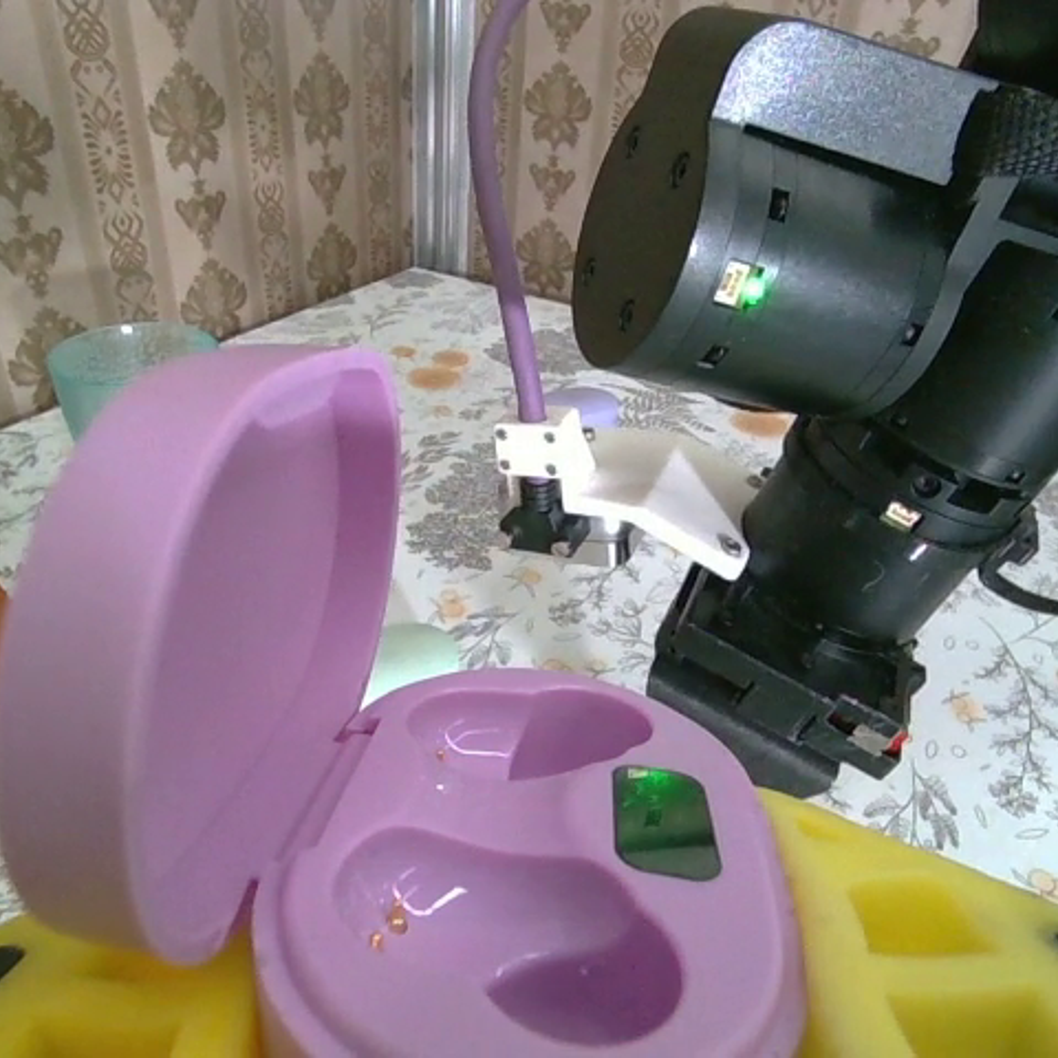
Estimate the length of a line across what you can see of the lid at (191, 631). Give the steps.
True size ≈ 3.9 cm
Opposite edges: (107, 941), (269, 346)
Size in the image = √((269 - 107)² + (941 - 346)²) = 617 px
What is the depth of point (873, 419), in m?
0.20
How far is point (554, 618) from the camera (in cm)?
41.6
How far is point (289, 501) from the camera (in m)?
0.08
